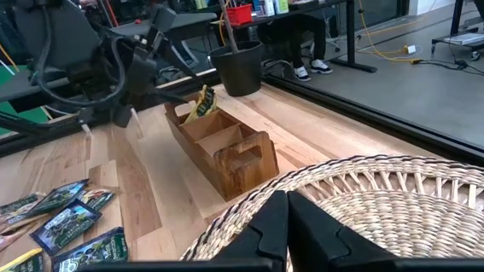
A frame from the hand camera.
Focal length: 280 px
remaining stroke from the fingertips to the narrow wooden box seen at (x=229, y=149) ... 20 cm
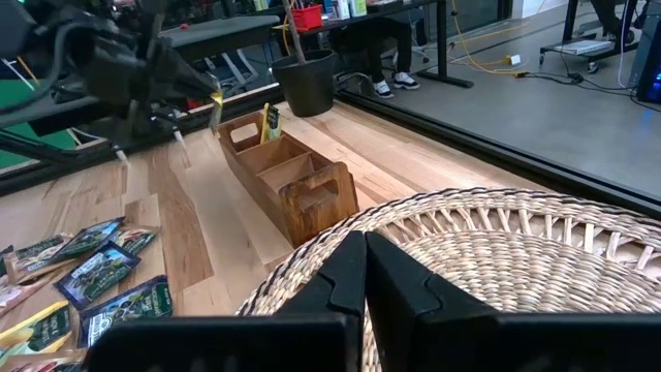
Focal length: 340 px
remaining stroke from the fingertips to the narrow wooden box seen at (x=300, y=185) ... 20 cm
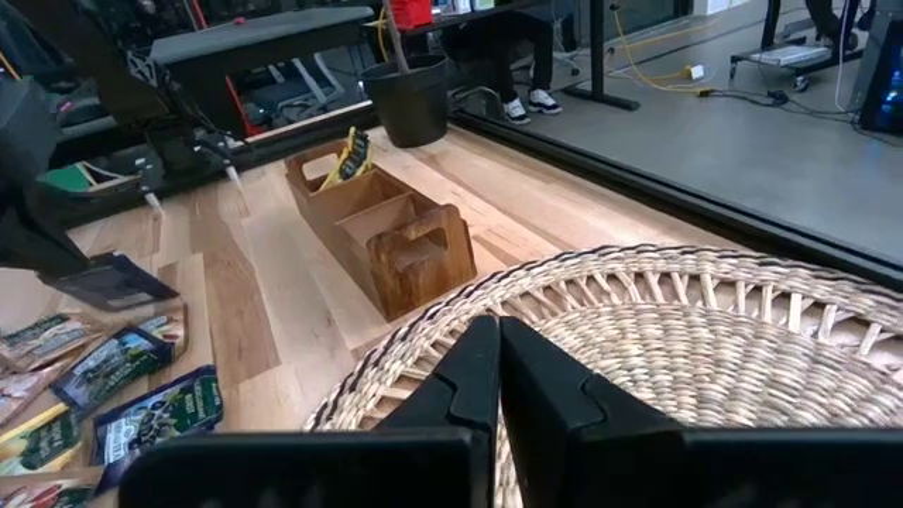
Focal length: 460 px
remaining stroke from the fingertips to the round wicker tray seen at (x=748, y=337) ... 12 cm
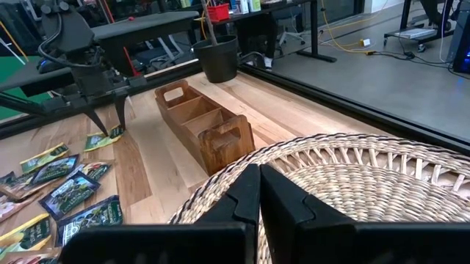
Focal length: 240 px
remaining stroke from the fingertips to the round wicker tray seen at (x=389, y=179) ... 13 cm
